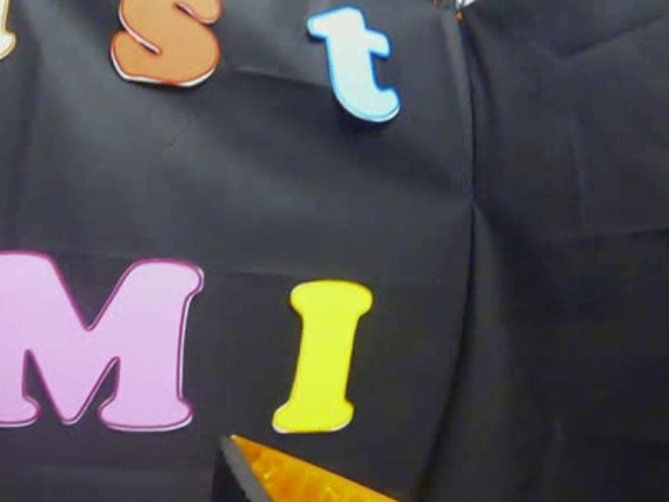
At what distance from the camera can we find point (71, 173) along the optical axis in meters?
0.736

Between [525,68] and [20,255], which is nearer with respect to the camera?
[20,255]

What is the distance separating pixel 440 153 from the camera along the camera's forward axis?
1.072 metres

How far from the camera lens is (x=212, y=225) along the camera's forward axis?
2.727 ft

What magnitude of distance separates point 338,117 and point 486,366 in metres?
0.608

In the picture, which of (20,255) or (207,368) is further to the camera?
(207,368)

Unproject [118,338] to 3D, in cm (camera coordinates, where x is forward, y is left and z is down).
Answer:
(73.7, 31.0, 15.2)

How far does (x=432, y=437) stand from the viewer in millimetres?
1011

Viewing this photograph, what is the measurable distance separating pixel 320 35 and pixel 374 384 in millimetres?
741

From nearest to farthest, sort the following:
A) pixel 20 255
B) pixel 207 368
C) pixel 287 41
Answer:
pixel 20 255
pixel 207 368
pixel 287 41

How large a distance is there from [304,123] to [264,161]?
116 mm

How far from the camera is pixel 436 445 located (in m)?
1.034

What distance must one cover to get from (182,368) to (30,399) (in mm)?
238

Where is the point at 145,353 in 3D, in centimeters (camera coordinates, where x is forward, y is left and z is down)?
(75.3, 27.4, 17.8)

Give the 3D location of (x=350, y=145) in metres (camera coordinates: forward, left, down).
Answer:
(0.972, -0.036, -0.214)

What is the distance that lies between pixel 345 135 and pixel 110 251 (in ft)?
1.587

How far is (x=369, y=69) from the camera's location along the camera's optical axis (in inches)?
40.14

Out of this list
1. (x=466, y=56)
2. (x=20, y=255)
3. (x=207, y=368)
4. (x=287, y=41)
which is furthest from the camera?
(x=466, y=56)

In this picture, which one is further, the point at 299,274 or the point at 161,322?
the point at 299,274

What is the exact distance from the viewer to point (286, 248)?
2.909ft

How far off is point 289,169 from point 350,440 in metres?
0.548

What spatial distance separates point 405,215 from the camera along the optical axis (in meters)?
1.011

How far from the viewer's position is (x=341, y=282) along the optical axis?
929 millimetres
